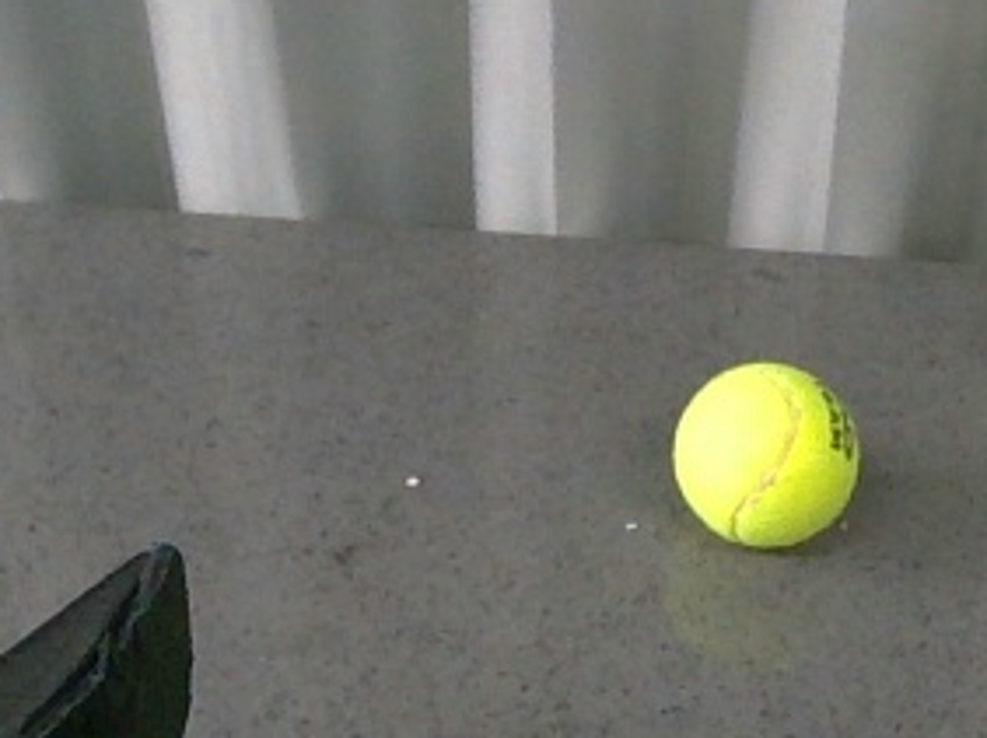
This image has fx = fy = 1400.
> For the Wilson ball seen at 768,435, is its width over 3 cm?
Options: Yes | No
Yes
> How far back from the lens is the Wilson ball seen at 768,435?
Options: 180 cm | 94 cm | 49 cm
49 cm
